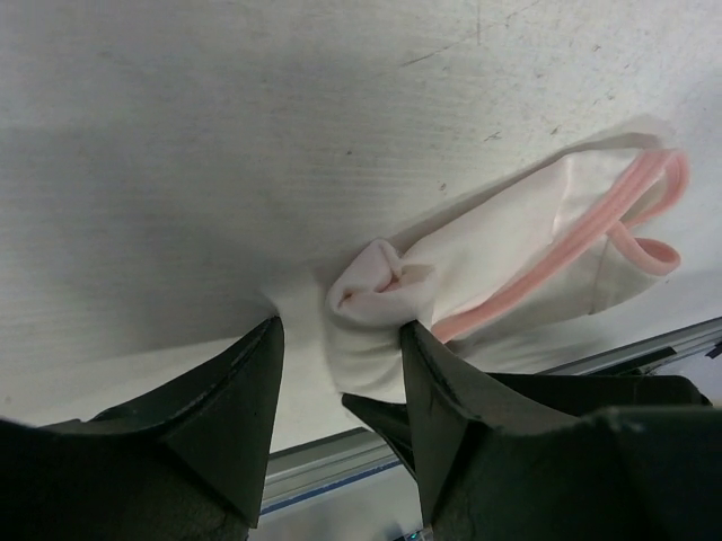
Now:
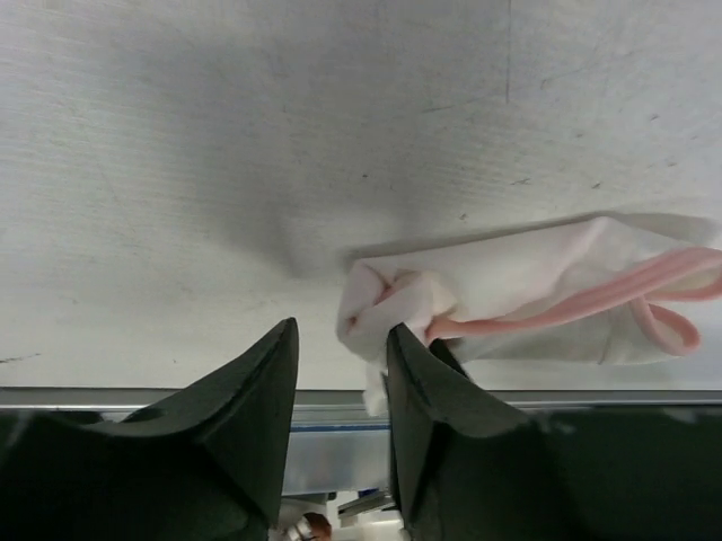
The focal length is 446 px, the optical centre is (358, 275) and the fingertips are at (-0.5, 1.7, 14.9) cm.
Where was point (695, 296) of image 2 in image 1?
[654, 211]
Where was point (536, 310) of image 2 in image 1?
[530, 267]
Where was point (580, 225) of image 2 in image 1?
[553, 166]
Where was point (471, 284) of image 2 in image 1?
[467, 261]
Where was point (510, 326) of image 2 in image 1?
[508, 295]
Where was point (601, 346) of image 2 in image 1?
[589, 293]
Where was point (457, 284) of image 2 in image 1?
[455, 266]
